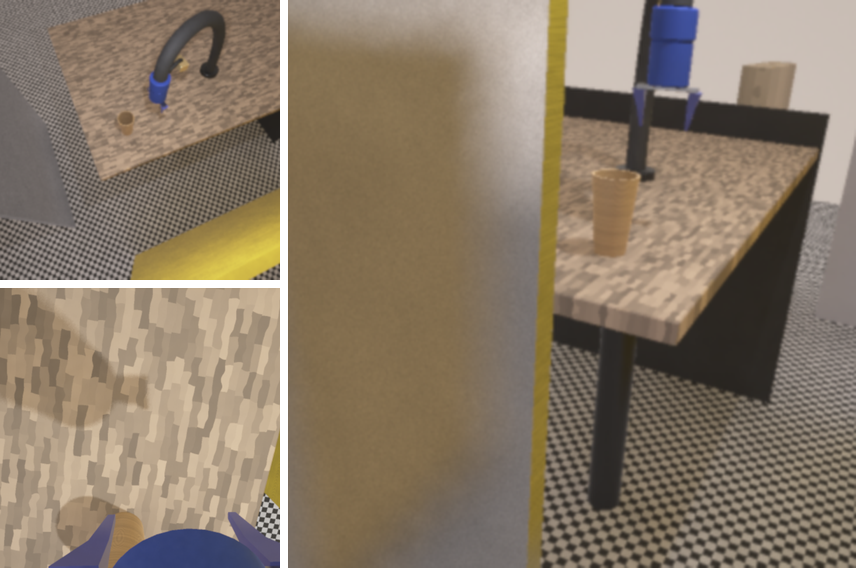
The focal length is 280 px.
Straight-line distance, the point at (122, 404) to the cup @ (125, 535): 5 inches.
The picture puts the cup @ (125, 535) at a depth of 11 inches.
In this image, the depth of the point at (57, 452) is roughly 13 inches.
